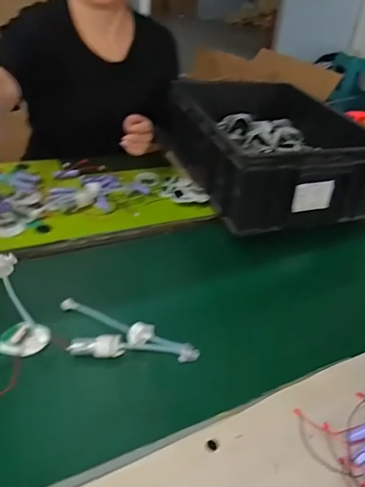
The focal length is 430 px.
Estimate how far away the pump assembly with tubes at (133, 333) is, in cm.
57.6
